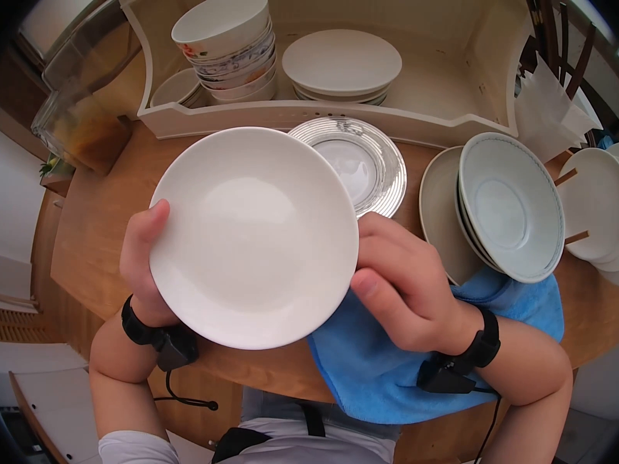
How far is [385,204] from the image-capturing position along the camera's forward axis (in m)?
0.236

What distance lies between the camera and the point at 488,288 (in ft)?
0.649

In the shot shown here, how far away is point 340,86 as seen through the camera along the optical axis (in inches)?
9.24

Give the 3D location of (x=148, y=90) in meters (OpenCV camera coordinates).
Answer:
(-0.264, -0.233, 0.269)

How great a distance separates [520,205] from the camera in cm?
20.5

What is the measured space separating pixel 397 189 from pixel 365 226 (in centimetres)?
10.0

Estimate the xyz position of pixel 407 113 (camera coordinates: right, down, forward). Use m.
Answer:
(0.117, -0.145, 0.245)

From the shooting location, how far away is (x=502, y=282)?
193mm

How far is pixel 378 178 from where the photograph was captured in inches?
9.65

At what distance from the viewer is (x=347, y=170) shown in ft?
0.824

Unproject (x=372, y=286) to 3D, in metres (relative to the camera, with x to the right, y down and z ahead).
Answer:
(0.040, 0.034, 0.145)

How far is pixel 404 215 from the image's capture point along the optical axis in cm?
27.1

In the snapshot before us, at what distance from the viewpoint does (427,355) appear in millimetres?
206

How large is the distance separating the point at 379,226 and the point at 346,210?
0.038m
